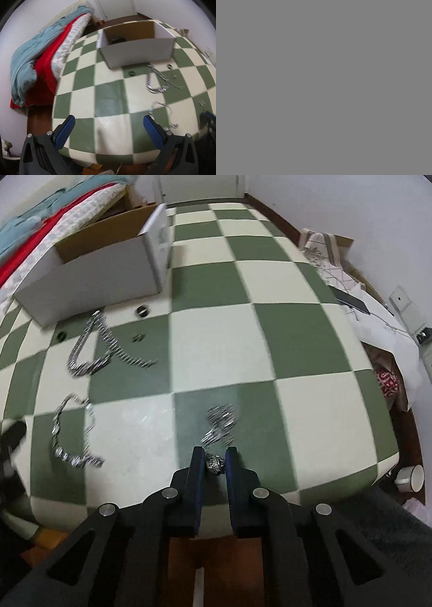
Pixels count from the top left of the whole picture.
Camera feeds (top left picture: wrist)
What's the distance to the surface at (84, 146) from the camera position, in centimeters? 14.8
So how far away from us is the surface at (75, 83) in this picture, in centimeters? 23.7
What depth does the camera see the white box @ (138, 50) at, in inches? 6.1
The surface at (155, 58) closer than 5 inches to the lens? no
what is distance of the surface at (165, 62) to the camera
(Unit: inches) 6.7
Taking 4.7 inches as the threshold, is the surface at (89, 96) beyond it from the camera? yes
